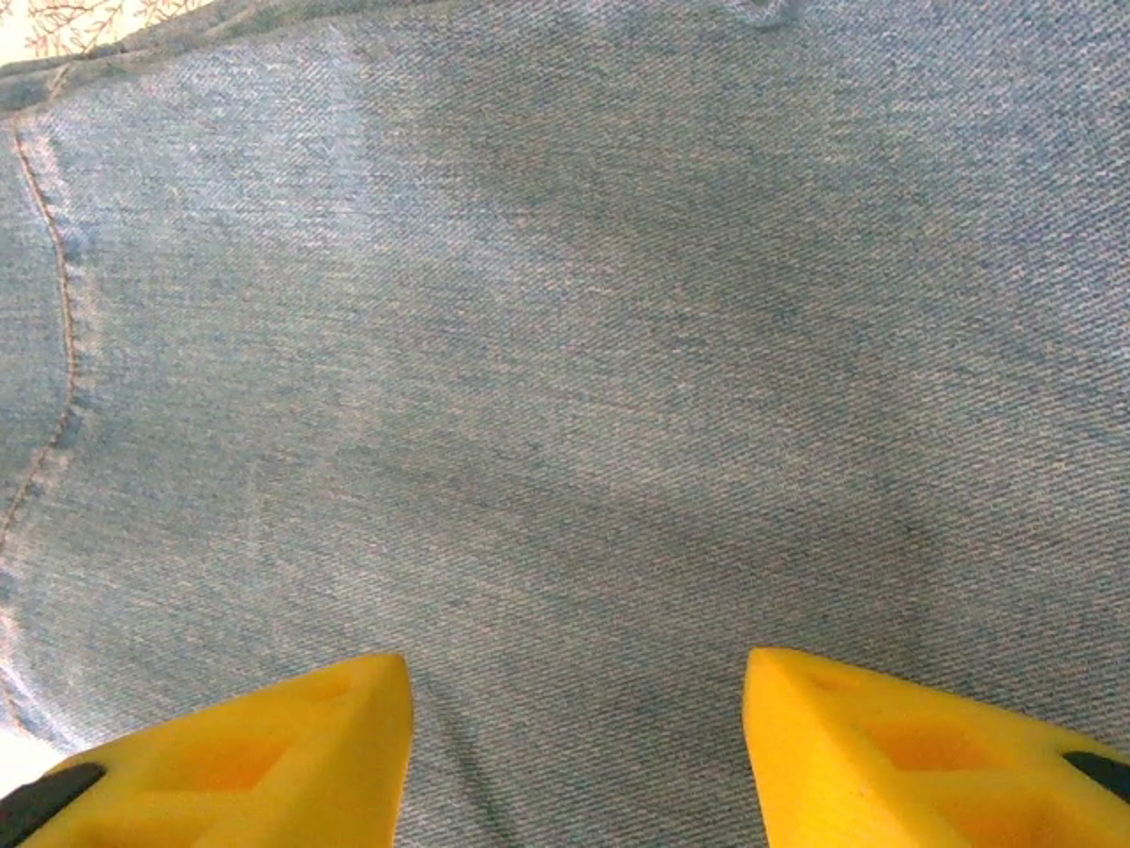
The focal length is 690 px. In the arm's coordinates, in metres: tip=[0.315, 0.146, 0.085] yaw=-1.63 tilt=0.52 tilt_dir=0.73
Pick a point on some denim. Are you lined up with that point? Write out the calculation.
Denim: at (578, 352)
Where the gripper would land: (624, 633)
Error right in the image ≈ -0.012 m
Error up in the image ≈ 0.045 m
Image right, in the arm's axes = (cos(yaw), sin(yaw)) = (cos(-1.63), sin(-1.63)) = (-0.059, -0.998)
Image up, in the arm's axes = (-sin(yaw), cos(yaw)) = (0.998, -0.059)
Move = error right * image right + error up * image up = -0.012 * (-0.059, -0.998) + 0.045 * (0.998, -0.059) = (0.046, 0.009) m
Target = tip + move = (0.315, 0.146) + (0.046, 0.009) = (0.361, 0.155) m
Distance to move = sqrt(0.046^2 + 0.009^2) = 0.047 m
Lined up (within 0.02 m)? 0.047 >= 0.02, so no
